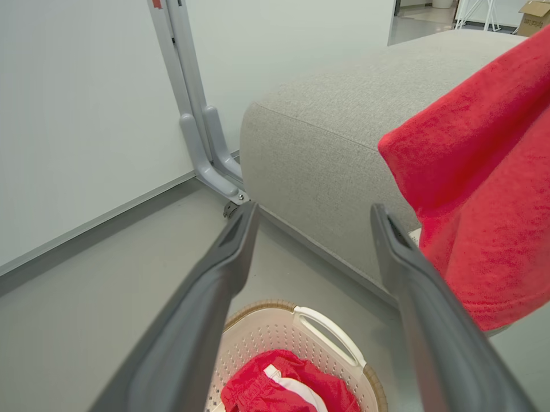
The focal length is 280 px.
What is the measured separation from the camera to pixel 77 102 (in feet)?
1.842

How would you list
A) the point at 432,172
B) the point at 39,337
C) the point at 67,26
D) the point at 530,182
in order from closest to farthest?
the point at 530,182 → the point at 432,172 → the point at 67,26 → the point at 39,337

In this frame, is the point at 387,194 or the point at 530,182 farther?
the point at 387,194

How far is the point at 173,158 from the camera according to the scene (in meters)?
0.753

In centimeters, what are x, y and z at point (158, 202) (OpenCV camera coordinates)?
(-32.7, -1.1, 83.2)

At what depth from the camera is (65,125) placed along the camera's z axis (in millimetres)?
565

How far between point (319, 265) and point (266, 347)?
8.88 inches

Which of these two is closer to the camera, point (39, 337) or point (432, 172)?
point (432, 172)

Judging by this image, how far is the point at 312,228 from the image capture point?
50.0cm

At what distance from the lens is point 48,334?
561mm

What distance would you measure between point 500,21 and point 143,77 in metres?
3.971

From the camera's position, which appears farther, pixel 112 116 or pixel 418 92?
pixel 112 116

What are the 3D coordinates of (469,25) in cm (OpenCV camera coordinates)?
(230.8, -216.3, 297.3)

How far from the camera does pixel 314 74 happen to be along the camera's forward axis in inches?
21.63

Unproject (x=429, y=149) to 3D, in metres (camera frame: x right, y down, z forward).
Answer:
(0.112, -0.041, 0.191)

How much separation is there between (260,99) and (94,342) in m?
0.544

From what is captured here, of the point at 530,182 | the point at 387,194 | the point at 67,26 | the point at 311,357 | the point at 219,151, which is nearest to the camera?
the point at 530,182

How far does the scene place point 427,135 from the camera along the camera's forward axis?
18.9cm

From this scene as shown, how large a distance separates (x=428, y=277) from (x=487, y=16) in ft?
13.925

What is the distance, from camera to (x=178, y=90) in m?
0.686

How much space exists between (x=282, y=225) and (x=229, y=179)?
0.272m

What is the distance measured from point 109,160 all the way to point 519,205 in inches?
28.33

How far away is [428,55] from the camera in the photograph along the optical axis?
0.589 metres
